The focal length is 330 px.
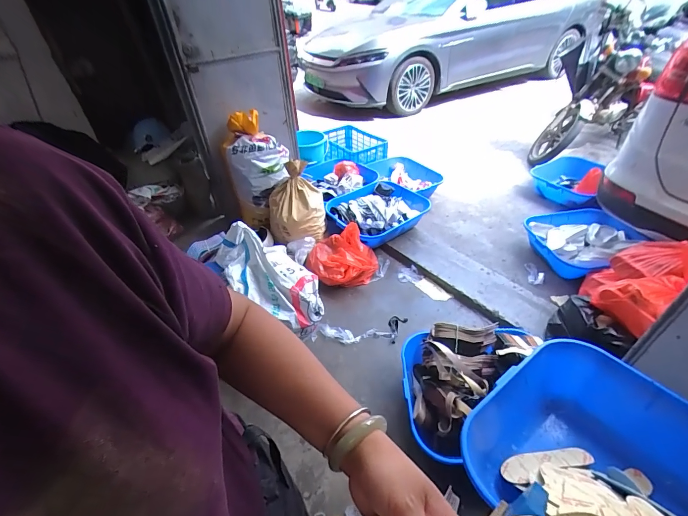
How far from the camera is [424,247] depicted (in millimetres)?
2109

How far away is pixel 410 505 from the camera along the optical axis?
266mm

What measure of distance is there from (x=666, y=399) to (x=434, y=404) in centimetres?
60.2

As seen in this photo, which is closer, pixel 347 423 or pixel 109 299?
pixel 109 299

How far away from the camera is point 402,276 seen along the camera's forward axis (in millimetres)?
1977

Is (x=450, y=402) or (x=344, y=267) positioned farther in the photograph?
(x=344, y=267)

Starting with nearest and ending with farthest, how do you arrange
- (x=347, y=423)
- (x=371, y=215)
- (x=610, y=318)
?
(x=347, y=423) < (x=610, y=318) < (x=371, y=215)

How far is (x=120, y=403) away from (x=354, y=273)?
67.04 inches

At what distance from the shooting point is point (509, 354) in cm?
122.5

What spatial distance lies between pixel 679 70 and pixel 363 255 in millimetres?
1673

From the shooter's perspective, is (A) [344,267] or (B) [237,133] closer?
(A) [344,267]

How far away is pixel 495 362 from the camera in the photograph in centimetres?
124.1

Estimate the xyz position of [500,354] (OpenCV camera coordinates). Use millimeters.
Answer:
(583, 361, 1239)

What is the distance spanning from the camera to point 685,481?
754 mm

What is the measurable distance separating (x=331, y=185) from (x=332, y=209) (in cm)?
38.2

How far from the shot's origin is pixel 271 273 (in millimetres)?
1478

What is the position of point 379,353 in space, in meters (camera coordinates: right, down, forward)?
(0.173, 0.463, 1.606)

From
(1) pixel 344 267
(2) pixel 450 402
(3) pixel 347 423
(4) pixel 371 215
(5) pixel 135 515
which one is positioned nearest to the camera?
(5) pixel 135 515

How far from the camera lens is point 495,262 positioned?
2.090 meters

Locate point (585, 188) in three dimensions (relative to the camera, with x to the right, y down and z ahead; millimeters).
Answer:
(1727, -496, 2379)

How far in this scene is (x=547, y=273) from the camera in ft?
6.541

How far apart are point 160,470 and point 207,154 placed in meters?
2.281

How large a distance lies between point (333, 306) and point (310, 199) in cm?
70.0
